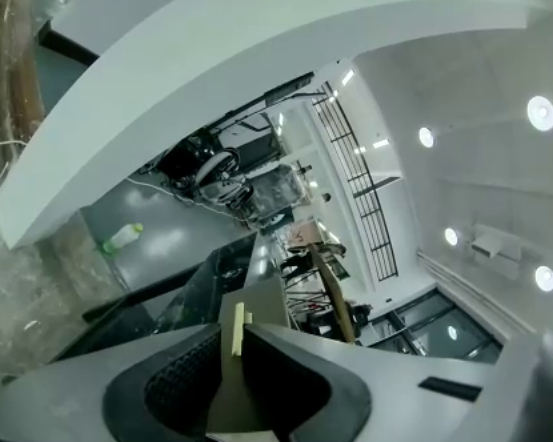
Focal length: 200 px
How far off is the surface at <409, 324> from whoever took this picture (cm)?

Around 541.0 cm

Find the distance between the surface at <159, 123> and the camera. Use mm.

Around 384 mm

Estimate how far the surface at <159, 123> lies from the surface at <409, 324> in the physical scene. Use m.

Around 7.445 m

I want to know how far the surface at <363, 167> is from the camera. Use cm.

Around 665.0 cm

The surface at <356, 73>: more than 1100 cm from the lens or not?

No

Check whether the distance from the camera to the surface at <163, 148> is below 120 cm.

Yes

